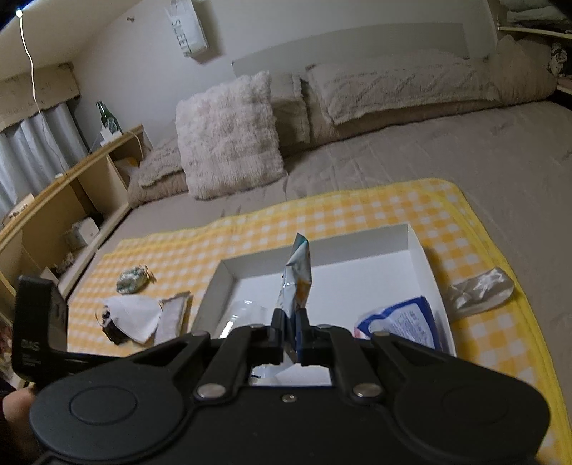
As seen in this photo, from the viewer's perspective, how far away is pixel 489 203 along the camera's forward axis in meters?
0.394

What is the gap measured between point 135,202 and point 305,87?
84.1cm

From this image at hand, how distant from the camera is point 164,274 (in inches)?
22.61

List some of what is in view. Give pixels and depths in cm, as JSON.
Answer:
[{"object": "white headboard", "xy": [357, 39], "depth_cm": 88.3}]

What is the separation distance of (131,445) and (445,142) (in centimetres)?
81.0

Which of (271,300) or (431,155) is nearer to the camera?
(271,300)

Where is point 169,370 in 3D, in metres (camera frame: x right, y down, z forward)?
(-0.033, 0.033, 0.061)

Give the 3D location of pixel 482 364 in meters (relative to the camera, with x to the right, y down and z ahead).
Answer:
(0.209, 0.127, 0.215)

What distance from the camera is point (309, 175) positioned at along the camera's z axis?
0.710m

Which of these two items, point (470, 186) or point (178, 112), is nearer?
point (470, 186)

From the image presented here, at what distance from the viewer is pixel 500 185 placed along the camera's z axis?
41.4cm

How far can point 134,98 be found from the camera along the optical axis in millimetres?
1023

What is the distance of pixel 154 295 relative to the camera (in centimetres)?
52.4

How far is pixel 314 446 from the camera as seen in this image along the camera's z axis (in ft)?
0.131

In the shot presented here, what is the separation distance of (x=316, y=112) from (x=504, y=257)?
749mm

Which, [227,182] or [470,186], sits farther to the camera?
[227,182]

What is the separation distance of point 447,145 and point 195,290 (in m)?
0.718

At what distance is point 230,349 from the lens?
0.078 m
